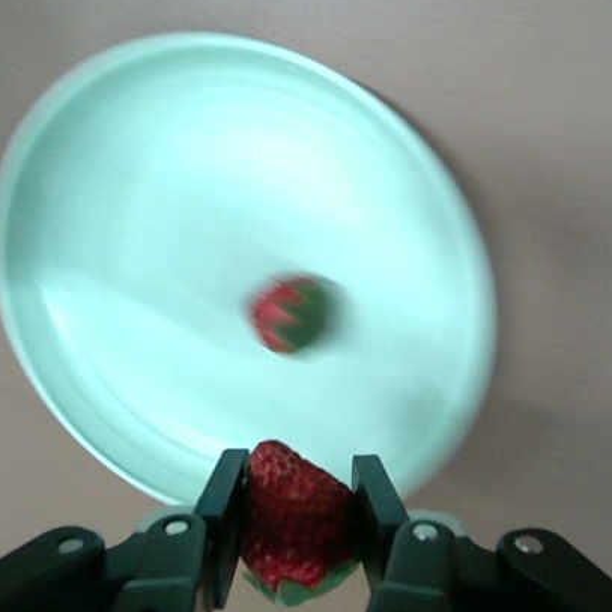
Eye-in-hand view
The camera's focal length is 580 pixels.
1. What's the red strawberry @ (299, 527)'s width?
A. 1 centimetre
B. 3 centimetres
B
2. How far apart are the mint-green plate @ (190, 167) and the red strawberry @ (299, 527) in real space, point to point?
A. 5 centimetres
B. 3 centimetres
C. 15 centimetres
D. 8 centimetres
C
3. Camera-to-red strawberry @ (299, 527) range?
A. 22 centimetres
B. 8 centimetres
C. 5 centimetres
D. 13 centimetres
D
